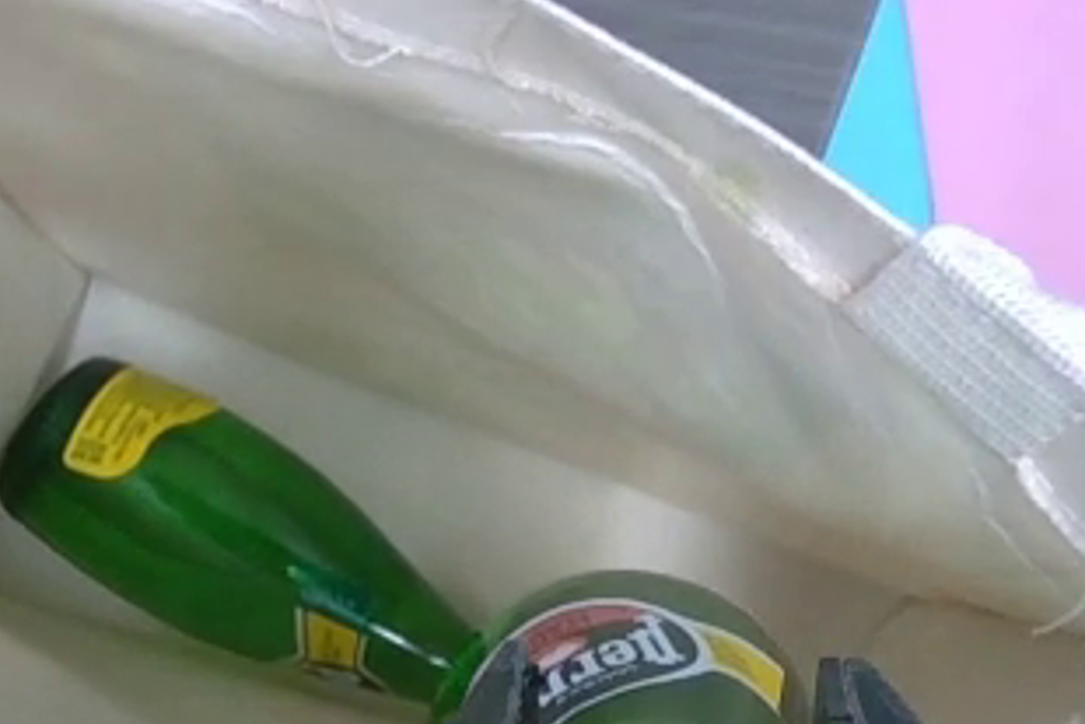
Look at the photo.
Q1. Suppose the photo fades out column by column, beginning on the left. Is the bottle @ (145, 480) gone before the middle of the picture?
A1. yes

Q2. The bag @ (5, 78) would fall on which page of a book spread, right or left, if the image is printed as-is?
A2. left

